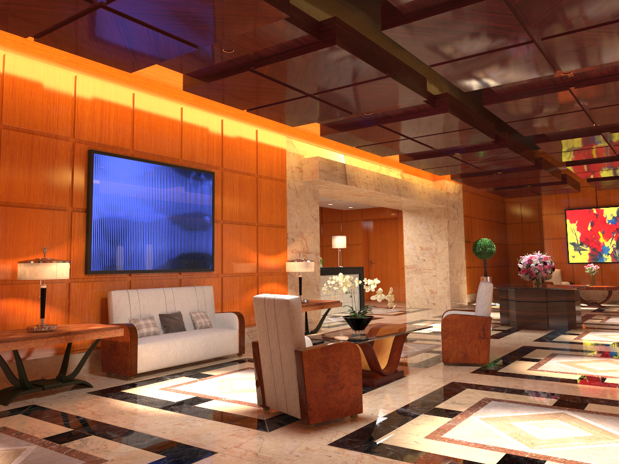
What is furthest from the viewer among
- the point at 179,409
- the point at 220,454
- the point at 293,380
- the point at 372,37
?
the point at 372,37

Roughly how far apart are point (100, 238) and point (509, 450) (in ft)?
15.9

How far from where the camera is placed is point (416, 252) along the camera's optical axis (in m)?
15.0

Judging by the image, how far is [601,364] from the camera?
622 centimetres

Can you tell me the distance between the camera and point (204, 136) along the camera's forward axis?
7839mm

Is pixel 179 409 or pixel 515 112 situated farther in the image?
pixel 515 112

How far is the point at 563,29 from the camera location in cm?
485

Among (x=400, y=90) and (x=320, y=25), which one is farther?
(x=400, y=90)

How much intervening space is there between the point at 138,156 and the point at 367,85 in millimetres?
3030

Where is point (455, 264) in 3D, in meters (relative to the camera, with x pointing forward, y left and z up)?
(14.87, -4.05, -1.51)

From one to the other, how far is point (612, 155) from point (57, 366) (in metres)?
10.4

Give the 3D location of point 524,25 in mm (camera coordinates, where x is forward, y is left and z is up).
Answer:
(4826, -1936, 1667)

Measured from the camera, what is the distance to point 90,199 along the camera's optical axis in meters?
6.21

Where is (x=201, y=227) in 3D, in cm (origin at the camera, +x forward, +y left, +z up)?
(759, 153, -24)

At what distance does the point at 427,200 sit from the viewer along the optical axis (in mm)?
13608

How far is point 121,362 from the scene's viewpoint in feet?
18.9

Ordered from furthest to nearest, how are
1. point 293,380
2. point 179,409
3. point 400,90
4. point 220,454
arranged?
point 400,90 → point 179,409 → point 293,380 → point 220,454

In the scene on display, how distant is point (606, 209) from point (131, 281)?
15.0m

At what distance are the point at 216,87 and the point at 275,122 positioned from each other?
3.06m

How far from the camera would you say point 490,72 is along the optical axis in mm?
5925

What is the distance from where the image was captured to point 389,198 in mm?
12560

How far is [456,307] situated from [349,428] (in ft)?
37.6

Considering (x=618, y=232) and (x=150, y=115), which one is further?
(x=618, y=232)
